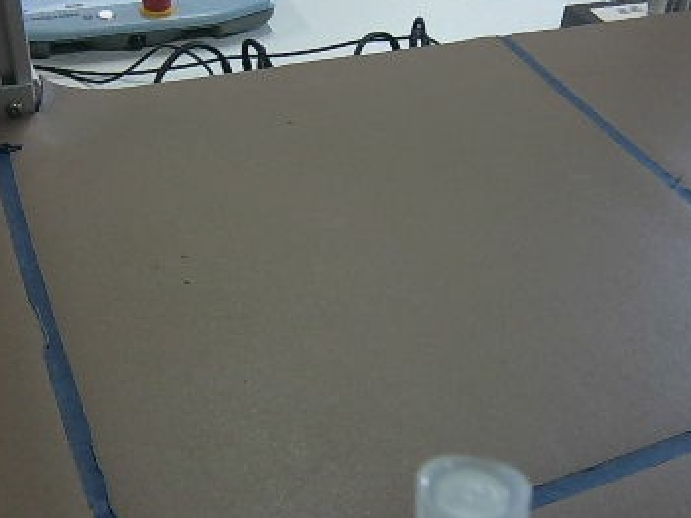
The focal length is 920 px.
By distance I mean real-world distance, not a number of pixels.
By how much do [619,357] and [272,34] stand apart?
0.612 meters

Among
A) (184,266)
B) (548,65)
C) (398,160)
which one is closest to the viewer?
(184,266)

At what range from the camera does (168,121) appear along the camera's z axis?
61.7 centimetres

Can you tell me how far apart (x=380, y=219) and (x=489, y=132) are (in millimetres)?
134

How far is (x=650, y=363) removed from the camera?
0.466 metres

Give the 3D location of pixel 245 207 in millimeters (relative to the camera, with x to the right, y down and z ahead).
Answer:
(-60, -30, 545)

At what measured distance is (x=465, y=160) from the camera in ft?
1.983

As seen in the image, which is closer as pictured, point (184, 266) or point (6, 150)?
point (184, 266)

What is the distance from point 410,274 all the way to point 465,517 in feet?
1.025

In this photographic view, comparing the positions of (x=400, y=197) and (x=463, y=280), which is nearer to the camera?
(x=463, y=280)

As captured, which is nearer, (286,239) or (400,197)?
(286,239)

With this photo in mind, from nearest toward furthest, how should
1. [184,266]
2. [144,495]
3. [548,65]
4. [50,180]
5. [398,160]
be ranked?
[144,495] → [184,266] → [50,180] → [398,160] → [548,65]

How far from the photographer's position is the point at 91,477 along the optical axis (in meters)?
0.388

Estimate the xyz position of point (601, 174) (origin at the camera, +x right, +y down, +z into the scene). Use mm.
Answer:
(169, -56, 604)

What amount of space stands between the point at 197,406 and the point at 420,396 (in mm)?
105

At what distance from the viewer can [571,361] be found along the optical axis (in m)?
0.463

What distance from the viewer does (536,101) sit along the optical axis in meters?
0.675

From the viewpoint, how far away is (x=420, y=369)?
1.483ft

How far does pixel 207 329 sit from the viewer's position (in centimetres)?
46.2

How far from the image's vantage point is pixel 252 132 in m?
0.611

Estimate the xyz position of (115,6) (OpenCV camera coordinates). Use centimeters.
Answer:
(-23.0, -25.2, 91.7)

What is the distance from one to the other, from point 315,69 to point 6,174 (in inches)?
9.58

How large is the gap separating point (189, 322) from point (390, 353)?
4.06 inches
